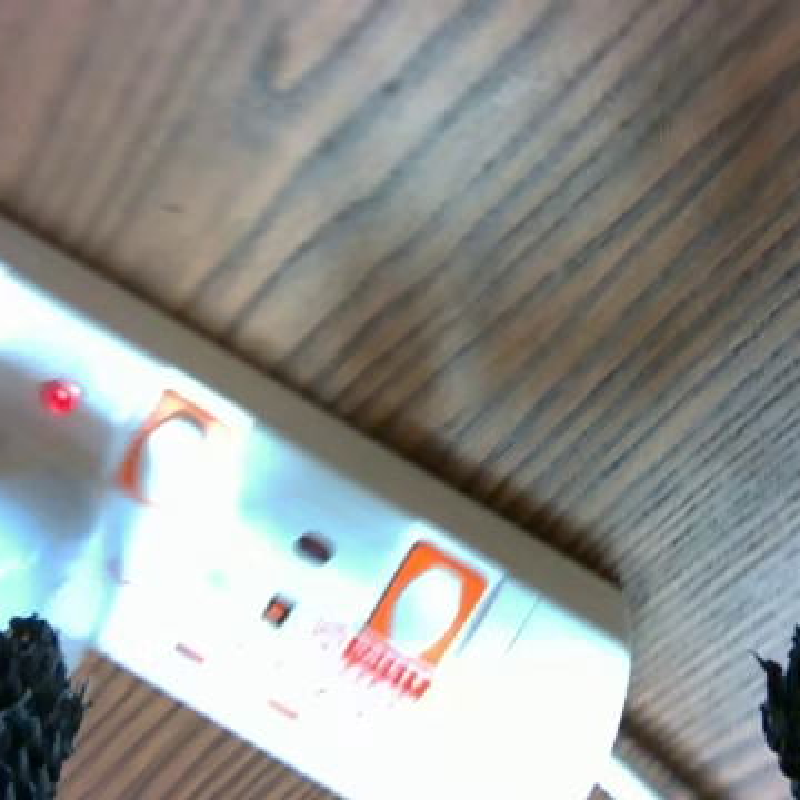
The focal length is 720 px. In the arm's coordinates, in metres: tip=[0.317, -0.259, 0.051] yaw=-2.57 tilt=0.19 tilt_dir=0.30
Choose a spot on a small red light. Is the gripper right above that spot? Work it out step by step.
Small red light: at (61, 392)
Spot straight below the gripper: (490, 466)
Error right in the picture: about -0.076 m
Error up in the picture: about 0.019 m
Picture right, in the arm's axes = (cos(yaw), sin(yaw)) = (cos(-2.57), sin(-2.57)) = (-0.841, -0.541)
Picture up, in the arm's axes = (-sin(yaw), cos(yaw)) = (0.541, -0.841)
Move = error right * picture right + error up * picture up = -0.076 * (-0.841, -0.541) + 0.019 * (0.541, -0.841) = (0.074, 0.025) m
Target = tip + move = (0.317, -0.259) + (0.074, 0.025) = (0.391, -0.234) m
Length of the move = sqrt(0.074^2 + 0.025^2) = 0.078 m
Lined up (within 0.02 m)? 0.078 >= 0.02, so no
